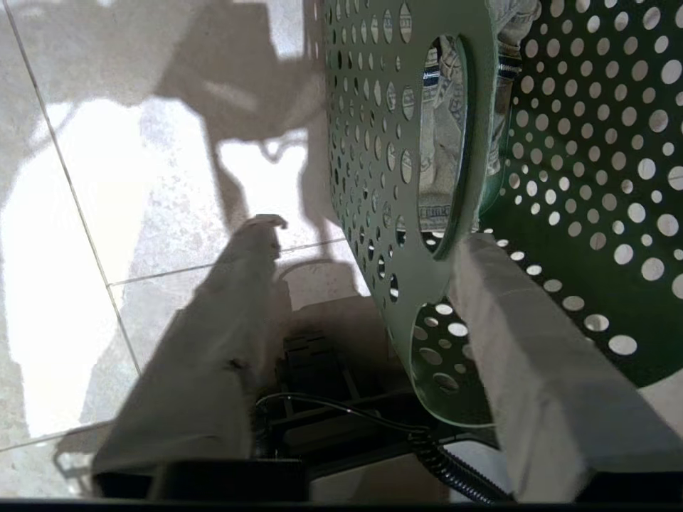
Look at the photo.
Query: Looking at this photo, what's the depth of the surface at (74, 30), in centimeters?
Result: 44.8cm
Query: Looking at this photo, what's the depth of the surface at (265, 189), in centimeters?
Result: 55.4cm
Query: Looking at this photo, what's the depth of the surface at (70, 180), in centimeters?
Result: 49.1cm
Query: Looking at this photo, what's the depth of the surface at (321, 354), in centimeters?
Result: 56.5cm
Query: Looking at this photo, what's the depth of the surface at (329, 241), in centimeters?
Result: 59.4cm
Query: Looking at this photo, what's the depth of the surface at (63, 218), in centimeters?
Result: 50.1cm
